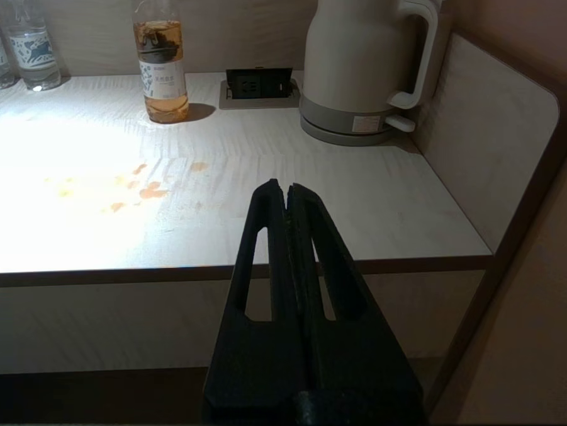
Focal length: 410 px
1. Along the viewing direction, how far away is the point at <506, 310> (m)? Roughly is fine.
0.43 metres.
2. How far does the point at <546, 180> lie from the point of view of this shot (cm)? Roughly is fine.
35 centimetres.
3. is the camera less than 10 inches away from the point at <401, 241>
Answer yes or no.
No.
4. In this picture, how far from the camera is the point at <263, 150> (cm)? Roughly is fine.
54 centimetres.
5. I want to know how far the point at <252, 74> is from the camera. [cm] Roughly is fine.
68 centimetres.
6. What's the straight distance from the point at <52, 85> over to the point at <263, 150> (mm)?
446 millimetres.
